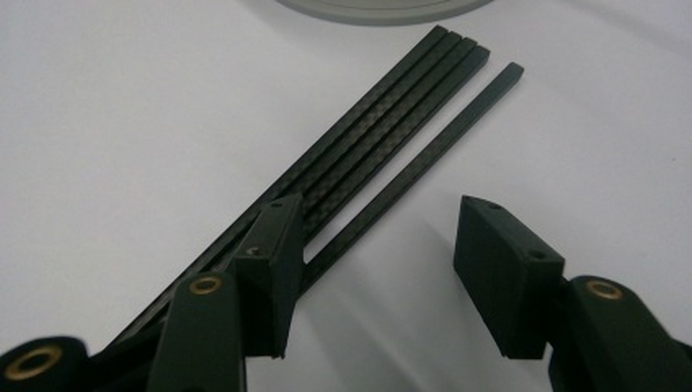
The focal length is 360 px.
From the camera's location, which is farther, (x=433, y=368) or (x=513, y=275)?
(x=433, y=368)

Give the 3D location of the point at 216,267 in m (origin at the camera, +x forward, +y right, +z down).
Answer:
(0.111, -0.040, 0.022)

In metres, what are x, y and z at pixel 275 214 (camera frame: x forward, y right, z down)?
(0.084, -0.017, 0.005)

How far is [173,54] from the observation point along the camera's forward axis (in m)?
0.155

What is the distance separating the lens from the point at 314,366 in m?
0.100

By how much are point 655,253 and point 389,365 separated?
0.088m

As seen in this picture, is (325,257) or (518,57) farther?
(518,57)

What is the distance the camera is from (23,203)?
127mm

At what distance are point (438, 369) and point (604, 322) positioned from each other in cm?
5.4

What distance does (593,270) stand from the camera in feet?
0.348

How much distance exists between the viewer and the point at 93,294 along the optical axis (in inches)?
4.41

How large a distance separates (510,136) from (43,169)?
0.571ft

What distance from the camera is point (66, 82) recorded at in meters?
0.152

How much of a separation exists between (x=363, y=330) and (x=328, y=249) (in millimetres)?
26

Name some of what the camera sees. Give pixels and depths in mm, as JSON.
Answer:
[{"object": "separate single rod", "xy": [441, 147], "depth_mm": 124}]

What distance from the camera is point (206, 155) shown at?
131 mm

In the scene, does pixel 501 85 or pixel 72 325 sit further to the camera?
pixel 501 85

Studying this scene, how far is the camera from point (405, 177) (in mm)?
120
